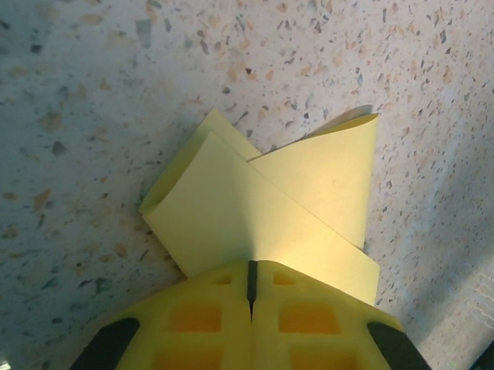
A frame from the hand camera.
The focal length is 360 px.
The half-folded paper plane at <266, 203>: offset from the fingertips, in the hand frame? The move is 0.1 inches right, 0.8 inches up and 0.2 inches forward.
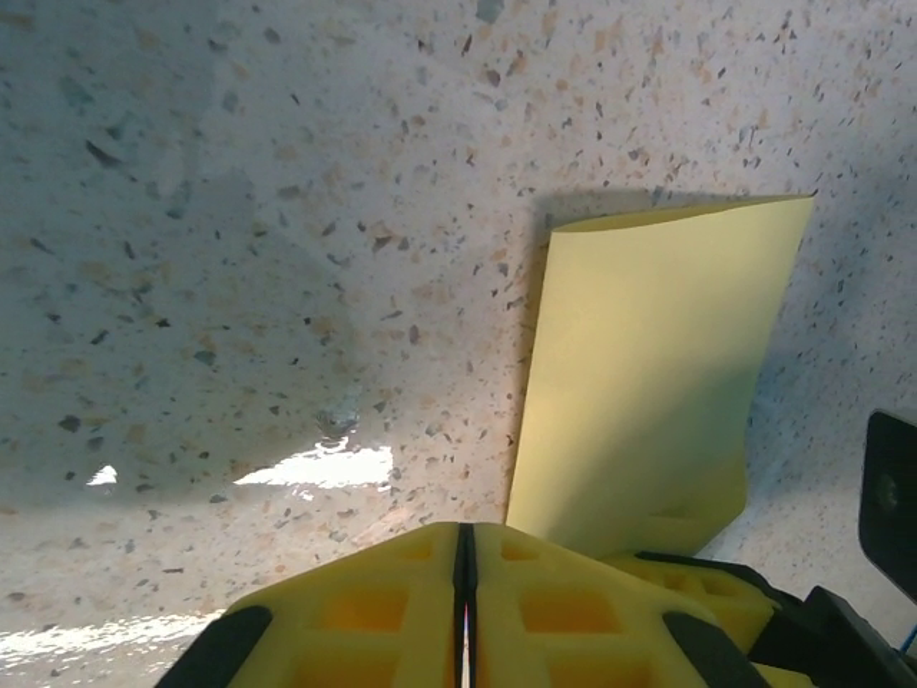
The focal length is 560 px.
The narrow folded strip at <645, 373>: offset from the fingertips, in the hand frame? The move is 1.8 inches right, 0.1 inches up and 2.2 inches forward.
